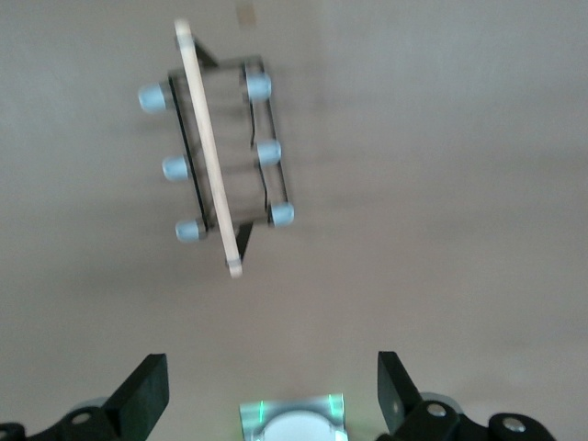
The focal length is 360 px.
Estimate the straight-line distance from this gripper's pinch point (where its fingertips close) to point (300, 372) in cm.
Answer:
51.1

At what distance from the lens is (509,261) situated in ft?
1.941

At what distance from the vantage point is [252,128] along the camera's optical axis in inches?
20.15

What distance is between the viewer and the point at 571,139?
53.8cm

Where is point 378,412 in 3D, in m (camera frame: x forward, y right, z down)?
(0.668, 0.155, 0.356)

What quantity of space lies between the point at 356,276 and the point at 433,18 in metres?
0.390

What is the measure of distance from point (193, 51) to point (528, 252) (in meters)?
0.586

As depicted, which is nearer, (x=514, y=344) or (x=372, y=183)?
(x=372, y=183)

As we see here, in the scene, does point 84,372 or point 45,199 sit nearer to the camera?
point 45,199

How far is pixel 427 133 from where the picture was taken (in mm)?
526

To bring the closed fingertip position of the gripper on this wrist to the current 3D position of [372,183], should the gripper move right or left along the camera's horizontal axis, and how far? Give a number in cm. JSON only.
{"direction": "right", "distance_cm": 12.6}

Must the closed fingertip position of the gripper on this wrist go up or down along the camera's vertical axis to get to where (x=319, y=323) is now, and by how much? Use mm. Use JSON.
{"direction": "down", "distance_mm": 107}

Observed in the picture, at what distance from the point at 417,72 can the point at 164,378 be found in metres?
0.504

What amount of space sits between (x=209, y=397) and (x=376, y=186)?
0.473 metres

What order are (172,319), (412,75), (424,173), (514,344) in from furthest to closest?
1. (514,344)
2. (172,319)
3. (424,173)
4. (412,75)

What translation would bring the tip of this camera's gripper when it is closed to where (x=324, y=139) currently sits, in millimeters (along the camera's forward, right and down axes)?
(357, 51, -187)

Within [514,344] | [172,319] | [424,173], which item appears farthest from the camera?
[514,344]

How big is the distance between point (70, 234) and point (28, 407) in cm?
34.4

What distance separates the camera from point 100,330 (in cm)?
59.1

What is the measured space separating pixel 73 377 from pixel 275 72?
0.609 metres

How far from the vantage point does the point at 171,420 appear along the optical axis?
0.651 metres

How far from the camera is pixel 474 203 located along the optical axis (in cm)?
56.0

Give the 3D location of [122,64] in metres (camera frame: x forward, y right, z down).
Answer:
(0.481, -0.237, -0.218)

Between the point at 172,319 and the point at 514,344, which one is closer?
the point at 172,319

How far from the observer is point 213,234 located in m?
0.555

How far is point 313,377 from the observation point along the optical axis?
637mm

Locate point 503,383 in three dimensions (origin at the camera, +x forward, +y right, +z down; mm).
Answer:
(663, 389, 299)
